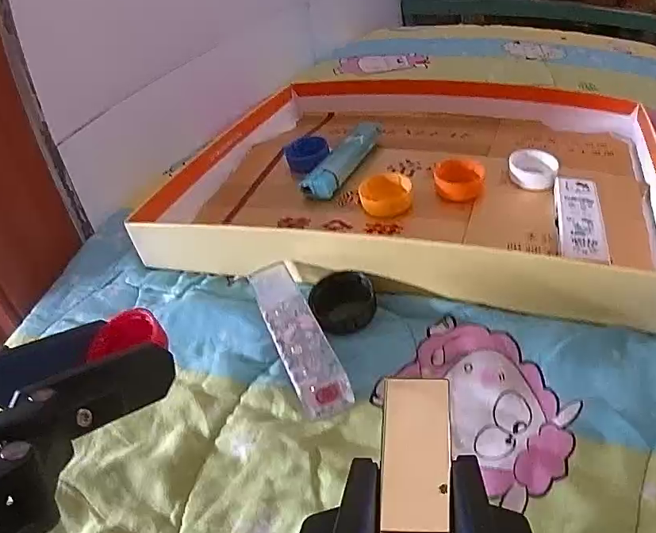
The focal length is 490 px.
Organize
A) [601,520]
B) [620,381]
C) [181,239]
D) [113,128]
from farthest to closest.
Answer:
[113,128]
[181,239]
[620,381]
[601,520]

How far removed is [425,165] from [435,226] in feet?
0.220

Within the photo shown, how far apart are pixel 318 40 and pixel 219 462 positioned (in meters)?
0.643

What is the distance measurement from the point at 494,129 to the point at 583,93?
80 millimetres

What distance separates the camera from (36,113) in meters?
0.290

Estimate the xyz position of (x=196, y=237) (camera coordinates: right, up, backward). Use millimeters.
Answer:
(-71, 17, -257)

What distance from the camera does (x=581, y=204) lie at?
241 mm

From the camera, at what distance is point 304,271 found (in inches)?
9.60

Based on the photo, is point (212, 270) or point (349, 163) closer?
point (212, 270)

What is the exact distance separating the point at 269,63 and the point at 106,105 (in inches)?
10.40

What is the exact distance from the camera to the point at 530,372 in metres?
0.178

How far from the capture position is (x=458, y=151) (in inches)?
12.93

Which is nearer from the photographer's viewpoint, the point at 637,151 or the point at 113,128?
the point at 637,151

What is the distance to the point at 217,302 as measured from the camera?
250 mm

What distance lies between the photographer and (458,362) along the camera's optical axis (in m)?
0.189

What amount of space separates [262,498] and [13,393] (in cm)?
9.8

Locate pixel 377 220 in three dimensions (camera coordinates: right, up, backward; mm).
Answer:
(28, 26, -279)

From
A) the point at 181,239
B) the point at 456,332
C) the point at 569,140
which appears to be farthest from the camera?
the point at 569,140

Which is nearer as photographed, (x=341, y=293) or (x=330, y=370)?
(x=330, y=370)

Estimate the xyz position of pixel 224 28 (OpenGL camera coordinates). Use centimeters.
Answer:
(-12.0, 25.6, -47.3)

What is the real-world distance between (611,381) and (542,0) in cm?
109.5

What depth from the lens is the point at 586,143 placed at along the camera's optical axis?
0.322m

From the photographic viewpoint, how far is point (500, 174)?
29.3 cm
